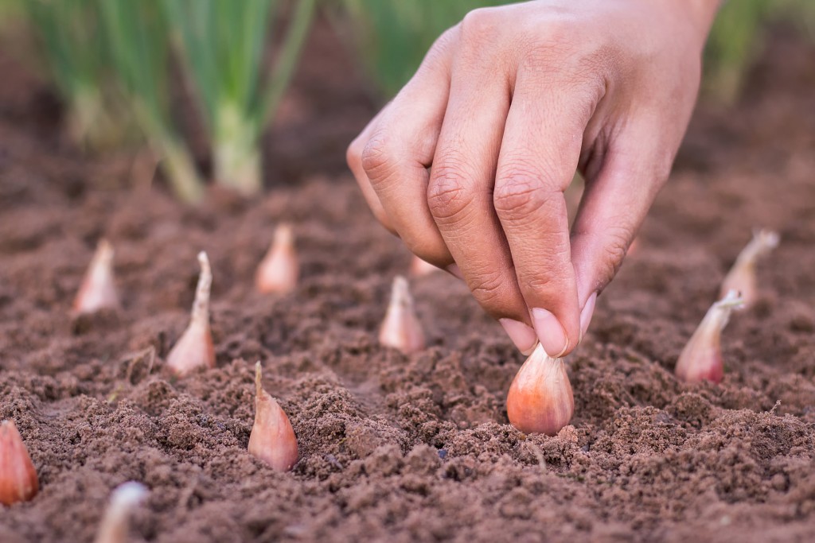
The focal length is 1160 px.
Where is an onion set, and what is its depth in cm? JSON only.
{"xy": [196, 331], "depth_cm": 37.7}
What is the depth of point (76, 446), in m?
0.32
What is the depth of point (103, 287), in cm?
43.8
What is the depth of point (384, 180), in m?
0.33
